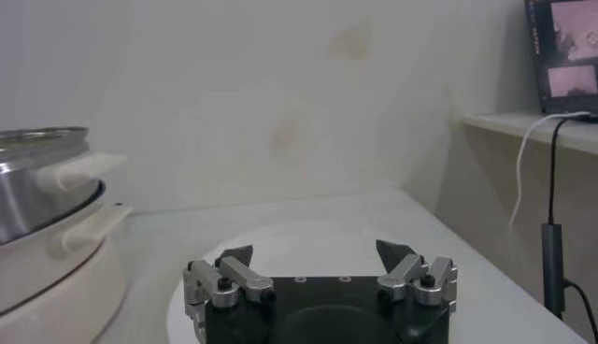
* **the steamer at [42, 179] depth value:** 0.269 metres
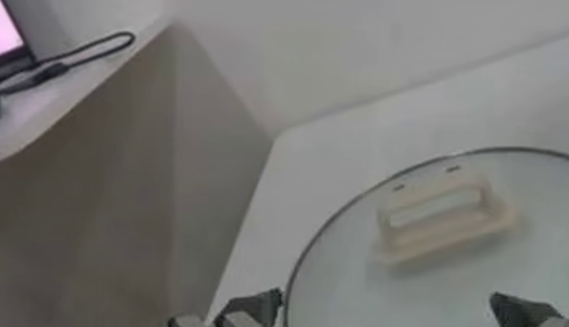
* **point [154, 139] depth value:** 0.801 metres
